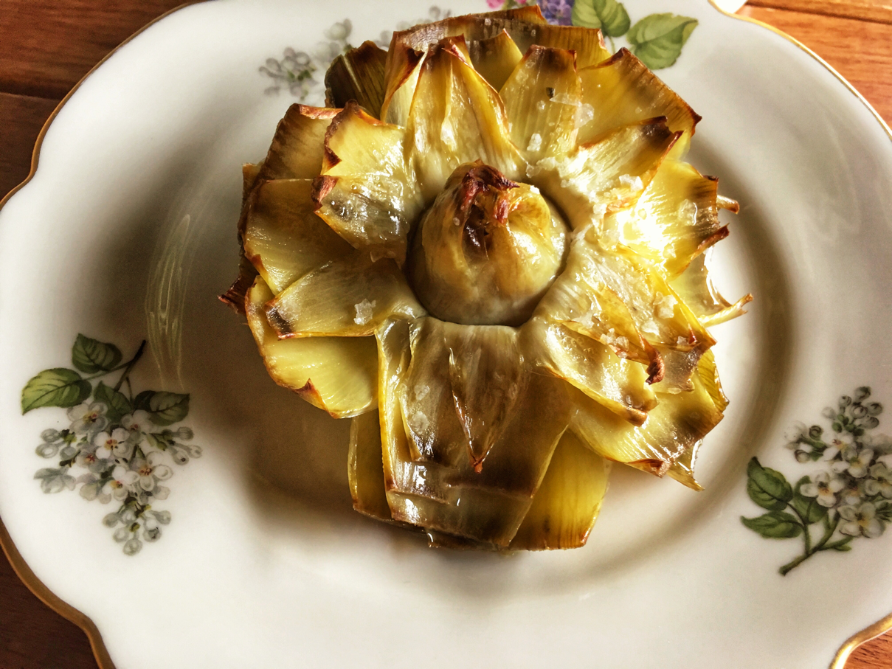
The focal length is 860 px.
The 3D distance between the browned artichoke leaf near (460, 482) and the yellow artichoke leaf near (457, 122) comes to 7.1cm.
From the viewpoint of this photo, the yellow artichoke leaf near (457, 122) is 17.3cm away.
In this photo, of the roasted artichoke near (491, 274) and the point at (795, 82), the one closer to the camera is the roasted artichoke near (491, 274).
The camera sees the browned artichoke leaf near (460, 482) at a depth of 16.8cm.
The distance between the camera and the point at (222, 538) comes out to 19.0cm.
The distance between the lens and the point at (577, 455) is 17.3cm.
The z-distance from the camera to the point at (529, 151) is 17.8cm.
